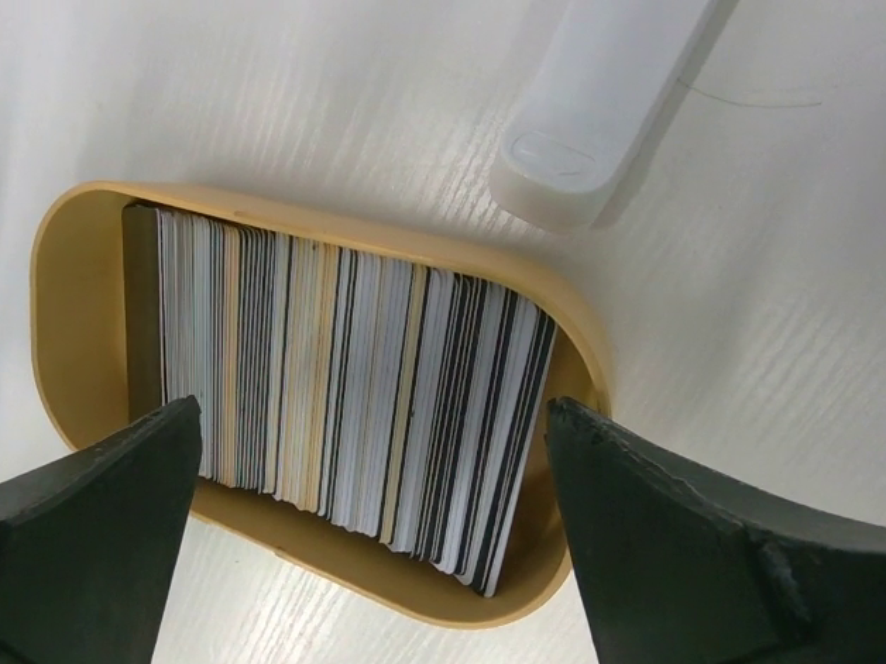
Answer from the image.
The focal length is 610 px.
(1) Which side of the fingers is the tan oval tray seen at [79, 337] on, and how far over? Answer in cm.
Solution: Left 10.7 centimetres.
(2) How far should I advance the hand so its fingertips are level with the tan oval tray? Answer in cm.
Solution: 5.9 centimetres.
